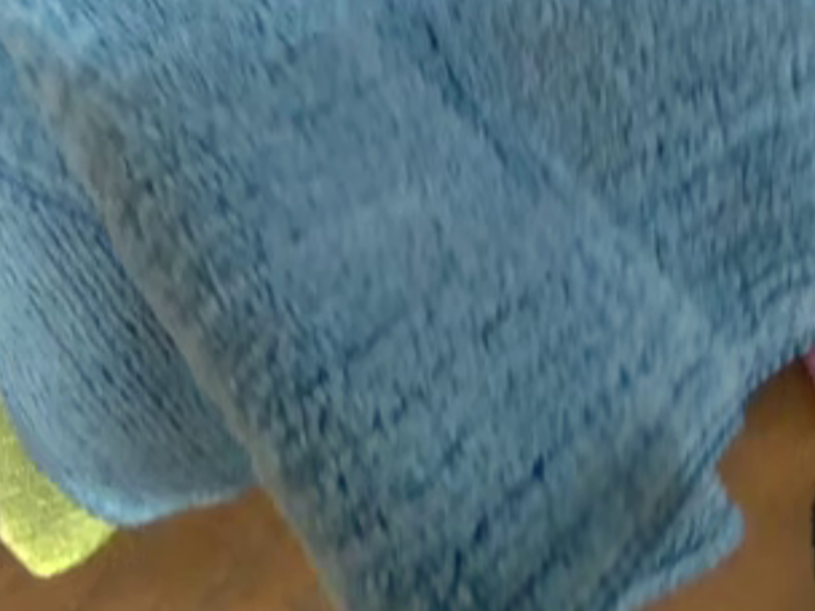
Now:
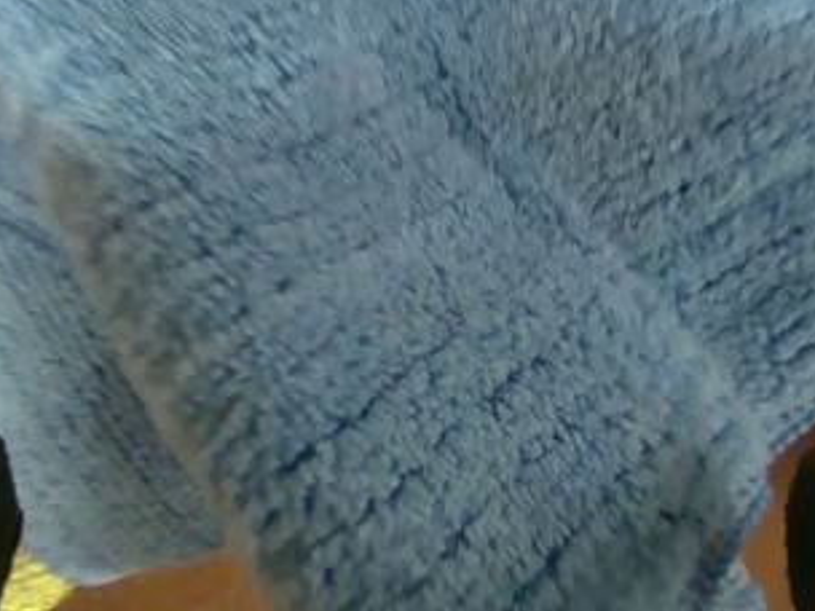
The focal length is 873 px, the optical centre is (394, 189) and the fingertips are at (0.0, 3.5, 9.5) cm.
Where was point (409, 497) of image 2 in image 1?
[410, 415]
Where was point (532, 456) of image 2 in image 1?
[519, 381]
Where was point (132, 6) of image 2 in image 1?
out of view
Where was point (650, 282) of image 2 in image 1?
[630, 233]
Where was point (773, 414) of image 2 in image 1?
[747, 352]
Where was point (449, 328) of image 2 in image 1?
[443, 272]
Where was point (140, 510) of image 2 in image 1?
[172, 452]
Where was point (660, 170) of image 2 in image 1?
[638, 131]
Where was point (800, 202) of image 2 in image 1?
[768, 158]
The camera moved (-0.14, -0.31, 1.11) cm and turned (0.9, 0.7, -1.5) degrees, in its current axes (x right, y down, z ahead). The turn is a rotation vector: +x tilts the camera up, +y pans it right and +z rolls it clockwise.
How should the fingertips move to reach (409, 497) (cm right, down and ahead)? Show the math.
Match in image 1: (410, 415)
Lens distortion: small
Without the rotation = (410, 415) rotated by (-0.9, -0.7, 1.5) degrees = (393, 430)
Disparity in y = 430 − 497 = -67 px
Pixels from centre = 430 − 189 = 241 px
Depth = (focal length × move down − pixels from centre × move ahead) ÷ disparity = (873 × (-0.31) − 241 × 1.11) ÷ (-67) = (-270.63 − 267.51) ÷ (-67) = -538.14 ÷ (-67) = 8.0 cm
Right of the camera = (x − centre x) × depth ÷ focal length = (409 − 394) × 8.0 ÷ 873 = 0.1 cm
Down from the camera = (y − centre y) × depth ÷ focal length = (497 − 189) × 8.0 ÷ 873 = 2.8 cm
From the fingertips = (right, down, depth) − fingertips = (0.1, 2.8, 8.0) − (0.0, 3.5, 9.5) = (0.1, -0.7, -1.5) cm
If I closed now, would that point be between the fingertips? maybe
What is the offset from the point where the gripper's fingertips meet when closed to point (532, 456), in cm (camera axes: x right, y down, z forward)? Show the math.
Match in image 1: (519, 381)
Lens distortion: small
Without the rotation = (519, 381) rotated by (-0.9, -0.7, 1.5) degrees = (503, 398)
Disparity in y = 398 − 456 = -58 px
Pixels from centre = 398 − 189 = 209 px
Depth = (focal length × move down − pixels from centre × move ahead) ÷ disparity = (873 × (-0.31) − 209 × 1.11) ÷ (-58) = (-270.63 − 231.99) ÷ (-58) = -502.62 ÷ (-58) = 8.7 cm
Right of the camera = (x − centre x) × depth ÷ focal length = (532 − 394) × 8.7 ÷ 873 = 1.4 cm
Down from the camera = (y − centre y) × depth ÷ focal length = (456 − 189) × 8.7 ÷ 873 = 2.7 cm
From the fingertips = (right, down, depth) − fingertips = (1.4, 2.7, 8.7) − (0.0, 3.5, 9.5) = (1.4, -0.8, -0.8) cm
If I closed now, would that point be between the fingertips? maybe
